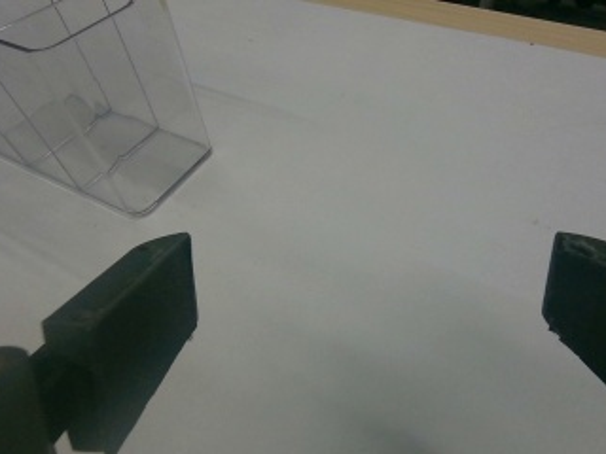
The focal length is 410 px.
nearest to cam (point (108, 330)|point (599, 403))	point (108, 330)
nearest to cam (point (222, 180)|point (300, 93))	point (222, 180)
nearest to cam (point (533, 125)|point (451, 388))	point (451, 388)
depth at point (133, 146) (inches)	7.4
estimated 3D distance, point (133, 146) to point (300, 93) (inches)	4.6
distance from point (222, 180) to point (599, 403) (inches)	7.4
